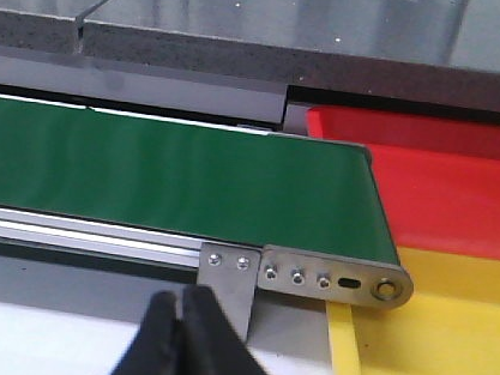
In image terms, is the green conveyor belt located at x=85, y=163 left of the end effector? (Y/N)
Y

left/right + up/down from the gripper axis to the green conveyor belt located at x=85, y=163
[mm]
It's 65 mm to the left and 59 mm down in the gripper's frame.

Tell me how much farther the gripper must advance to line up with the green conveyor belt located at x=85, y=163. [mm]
268 mm or so.

